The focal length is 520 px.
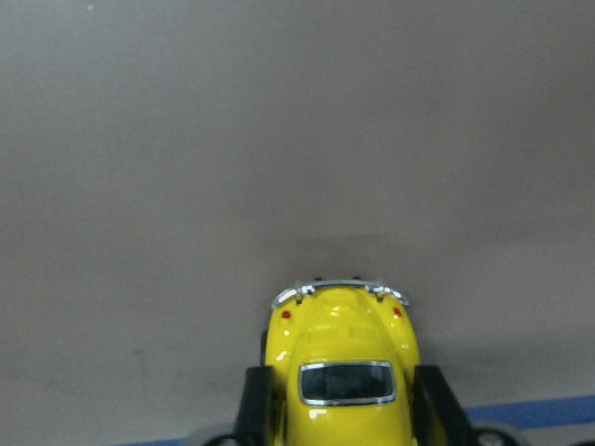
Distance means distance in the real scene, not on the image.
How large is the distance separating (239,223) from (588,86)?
0.116 m

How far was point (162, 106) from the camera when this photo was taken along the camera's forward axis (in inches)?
6.23

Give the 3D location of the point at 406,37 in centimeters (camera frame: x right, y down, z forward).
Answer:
(3.3, -5.6, 15.6)

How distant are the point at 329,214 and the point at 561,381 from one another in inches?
3.80

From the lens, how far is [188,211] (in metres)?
0.164

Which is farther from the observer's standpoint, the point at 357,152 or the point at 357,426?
the point at 357,152

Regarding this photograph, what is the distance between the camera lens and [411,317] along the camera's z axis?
0.170 meters

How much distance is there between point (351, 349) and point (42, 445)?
0.367 ft

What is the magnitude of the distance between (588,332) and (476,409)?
45mm

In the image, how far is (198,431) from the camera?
0.176 m

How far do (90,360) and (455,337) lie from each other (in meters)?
0.119

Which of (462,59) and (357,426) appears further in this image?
(462,59)

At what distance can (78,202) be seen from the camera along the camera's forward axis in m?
0.163

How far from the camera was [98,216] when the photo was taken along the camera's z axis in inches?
6.43

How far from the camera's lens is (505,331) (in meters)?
0.172

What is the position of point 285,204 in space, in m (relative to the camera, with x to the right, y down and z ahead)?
(-0.004, -0.006, 0.164)

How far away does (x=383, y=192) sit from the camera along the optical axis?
0.164m

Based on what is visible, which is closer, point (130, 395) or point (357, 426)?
point (357, 426)

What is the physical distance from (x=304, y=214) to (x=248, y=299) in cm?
3.3

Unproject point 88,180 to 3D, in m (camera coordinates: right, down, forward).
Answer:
(-0.064, -0.013, 0.162)

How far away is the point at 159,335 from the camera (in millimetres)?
170
